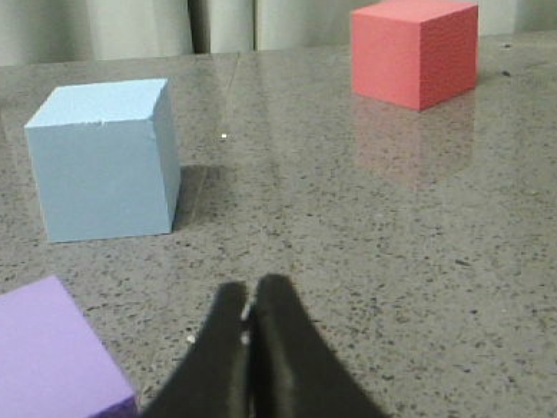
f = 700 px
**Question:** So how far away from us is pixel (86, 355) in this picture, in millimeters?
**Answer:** 172 millimeters

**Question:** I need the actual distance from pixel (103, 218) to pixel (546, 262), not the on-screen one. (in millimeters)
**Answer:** 199 millimeters

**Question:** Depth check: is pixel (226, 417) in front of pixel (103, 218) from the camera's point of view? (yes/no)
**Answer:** Yes

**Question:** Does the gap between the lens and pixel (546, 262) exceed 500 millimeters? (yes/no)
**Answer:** No

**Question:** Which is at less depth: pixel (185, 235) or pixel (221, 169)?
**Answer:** Pixel (185, 235)

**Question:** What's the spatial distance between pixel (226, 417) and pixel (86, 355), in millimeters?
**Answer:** 103 millimeters

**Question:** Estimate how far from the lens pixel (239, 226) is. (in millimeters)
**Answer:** 345 millimeters

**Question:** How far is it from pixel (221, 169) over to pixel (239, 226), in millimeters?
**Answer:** 69 millimeters

